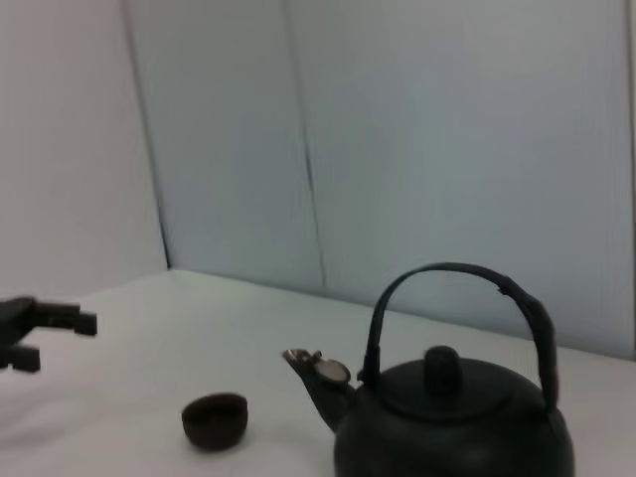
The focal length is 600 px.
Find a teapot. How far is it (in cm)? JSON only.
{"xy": [458, 427], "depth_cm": 31.4}
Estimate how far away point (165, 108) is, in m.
1.000
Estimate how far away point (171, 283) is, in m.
1.005
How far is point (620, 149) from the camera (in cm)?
51.9
